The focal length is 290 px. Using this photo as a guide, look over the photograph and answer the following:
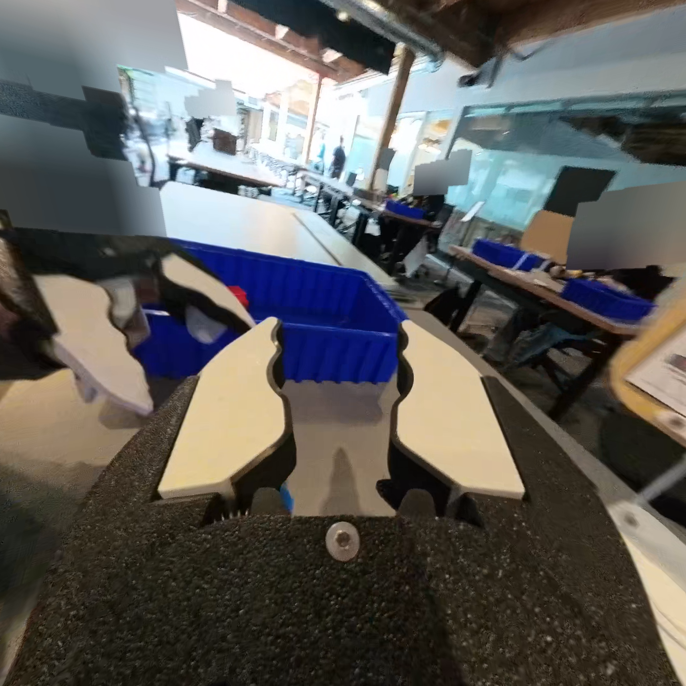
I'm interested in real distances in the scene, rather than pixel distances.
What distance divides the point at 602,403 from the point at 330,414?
287.9cm

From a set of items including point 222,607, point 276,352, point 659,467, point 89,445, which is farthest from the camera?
point 659,467

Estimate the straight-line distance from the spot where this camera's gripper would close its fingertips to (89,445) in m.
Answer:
0.298

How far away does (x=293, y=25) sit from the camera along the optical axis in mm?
3863

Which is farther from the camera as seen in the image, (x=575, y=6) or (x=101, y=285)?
(x=575, y=6)

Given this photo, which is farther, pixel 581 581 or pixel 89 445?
pixel 89 445

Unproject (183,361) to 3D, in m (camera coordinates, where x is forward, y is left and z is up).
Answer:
(0.353, 0.196, -0.023)

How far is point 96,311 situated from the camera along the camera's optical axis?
0.157m

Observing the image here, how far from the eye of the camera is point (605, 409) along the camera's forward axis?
2.234 metres

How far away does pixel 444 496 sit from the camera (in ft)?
0.211

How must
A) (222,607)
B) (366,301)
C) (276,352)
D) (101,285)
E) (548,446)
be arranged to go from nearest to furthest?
1. (222,607)
2. (548,446)
3. (276,352)
4. (101,285)
5. (366,301)

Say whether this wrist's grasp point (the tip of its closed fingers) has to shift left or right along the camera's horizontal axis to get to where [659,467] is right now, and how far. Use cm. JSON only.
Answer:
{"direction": "right", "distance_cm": 108.6}

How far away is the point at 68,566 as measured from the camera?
0.049 m

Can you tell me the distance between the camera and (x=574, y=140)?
11.512ft

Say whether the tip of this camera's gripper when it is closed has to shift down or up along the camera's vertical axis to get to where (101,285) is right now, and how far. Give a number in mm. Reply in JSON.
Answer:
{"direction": "up", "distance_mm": 27}

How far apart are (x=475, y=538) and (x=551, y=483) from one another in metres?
0.025

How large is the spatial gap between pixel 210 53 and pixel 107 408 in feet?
23.607

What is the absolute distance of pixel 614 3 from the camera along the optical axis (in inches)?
118.20

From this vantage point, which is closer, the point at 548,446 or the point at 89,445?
the point at 548,446

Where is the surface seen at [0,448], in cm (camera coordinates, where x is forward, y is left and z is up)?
(25.5, 30.3, -9.3)

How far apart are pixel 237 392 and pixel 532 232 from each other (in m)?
2.152

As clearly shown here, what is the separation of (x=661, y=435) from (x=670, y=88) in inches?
141.69

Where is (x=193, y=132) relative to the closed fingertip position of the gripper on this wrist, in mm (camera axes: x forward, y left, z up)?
(3835, 2071, 2896)

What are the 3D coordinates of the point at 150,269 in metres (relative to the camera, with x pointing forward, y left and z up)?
(0.212, 0.142, 0.054)

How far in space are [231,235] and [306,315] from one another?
0.523 metres

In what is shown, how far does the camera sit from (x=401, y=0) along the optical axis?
12.225 feet

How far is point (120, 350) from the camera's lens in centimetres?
15.1
